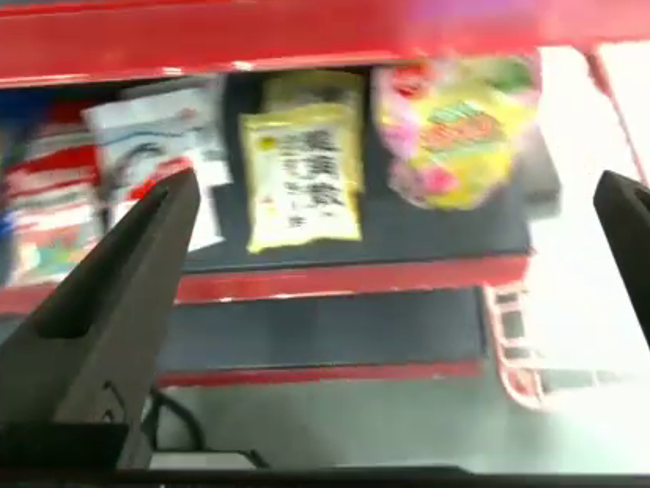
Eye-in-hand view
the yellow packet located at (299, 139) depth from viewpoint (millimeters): 663
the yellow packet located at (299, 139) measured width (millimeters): 128
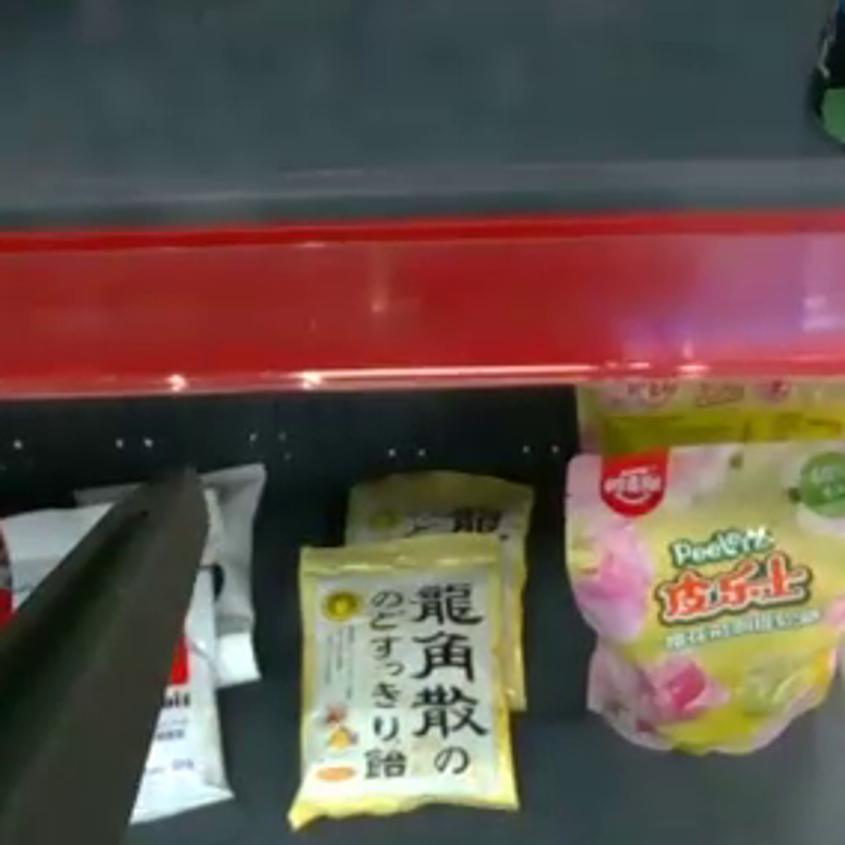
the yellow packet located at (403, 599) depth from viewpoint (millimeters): 632
